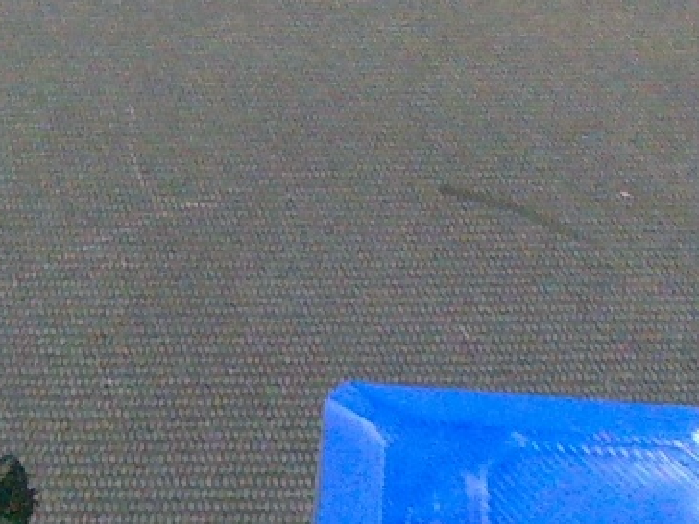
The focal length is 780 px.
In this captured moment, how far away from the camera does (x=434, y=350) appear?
16.7 cm

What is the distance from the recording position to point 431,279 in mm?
179

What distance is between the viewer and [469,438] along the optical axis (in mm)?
74

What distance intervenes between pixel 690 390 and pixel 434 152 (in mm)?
84

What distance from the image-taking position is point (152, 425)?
0.15 metres

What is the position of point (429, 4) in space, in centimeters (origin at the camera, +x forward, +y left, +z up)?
(24.4, -2.4, 7.8)

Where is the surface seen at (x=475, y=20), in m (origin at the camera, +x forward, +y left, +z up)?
(0.241, -0.037, 0.072)

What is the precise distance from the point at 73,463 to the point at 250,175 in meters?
0.08

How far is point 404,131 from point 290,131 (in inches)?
1.17

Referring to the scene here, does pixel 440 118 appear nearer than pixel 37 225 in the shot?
No

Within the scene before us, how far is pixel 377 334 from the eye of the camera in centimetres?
16.9

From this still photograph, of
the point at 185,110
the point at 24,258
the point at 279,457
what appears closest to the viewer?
the point at 279,457

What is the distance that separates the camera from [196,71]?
21.9 cm

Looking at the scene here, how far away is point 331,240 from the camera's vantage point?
0.18 m

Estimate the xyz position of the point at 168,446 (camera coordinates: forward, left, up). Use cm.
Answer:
(15.0, 3.6, -3.7)

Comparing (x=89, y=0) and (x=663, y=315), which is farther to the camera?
(x=89, y=0)

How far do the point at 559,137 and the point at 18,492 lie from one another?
165 millimetres

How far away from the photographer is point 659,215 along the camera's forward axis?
19.6 cm

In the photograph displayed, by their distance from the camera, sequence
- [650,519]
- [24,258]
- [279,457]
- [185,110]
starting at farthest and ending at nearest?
[185,110], [24,258], [279,457], [650,519]

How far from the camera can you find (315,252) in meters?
0.18

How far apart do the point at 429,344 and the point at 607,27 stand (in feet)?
0.42
